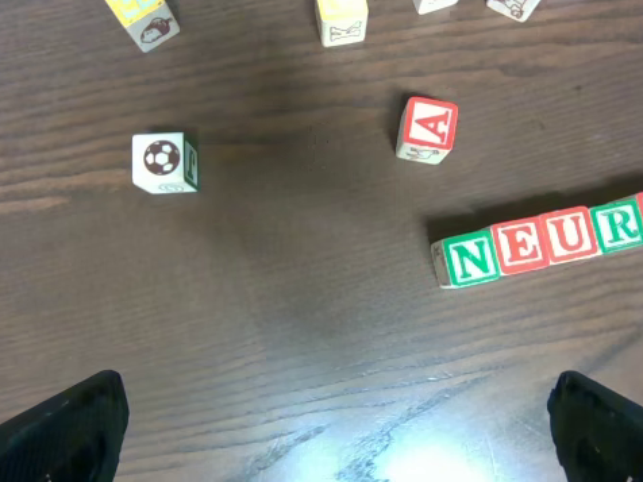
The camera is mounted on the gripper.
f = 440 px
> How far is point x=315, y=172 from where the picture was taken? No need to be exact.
about 29 cm
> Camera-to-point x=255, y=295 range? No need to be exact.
about 28 cm
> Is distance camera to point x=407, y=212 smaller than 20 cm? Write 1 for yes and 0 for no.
0
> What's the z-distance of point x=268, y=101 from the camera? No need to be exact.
about 29 cm
